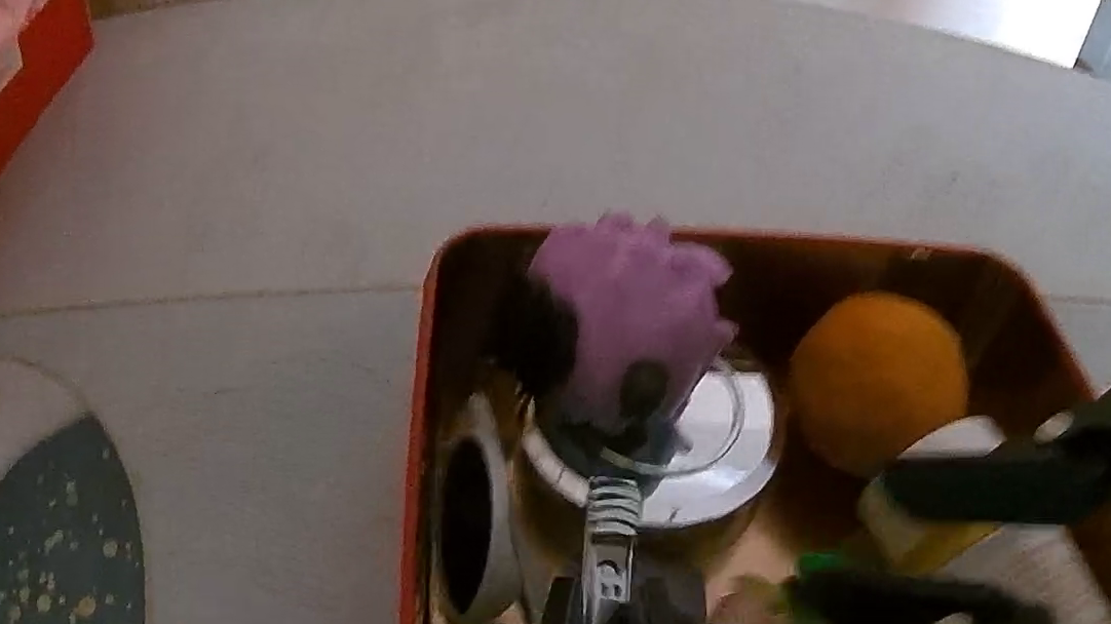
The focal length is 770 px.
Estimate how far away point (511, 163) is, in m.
0.326
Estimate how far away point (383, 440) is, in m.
0.231
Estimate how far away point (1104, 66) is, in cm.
230.8
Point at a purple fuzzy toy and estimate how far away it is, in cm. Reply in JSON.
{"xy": [639, 291], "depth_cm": 16.9}
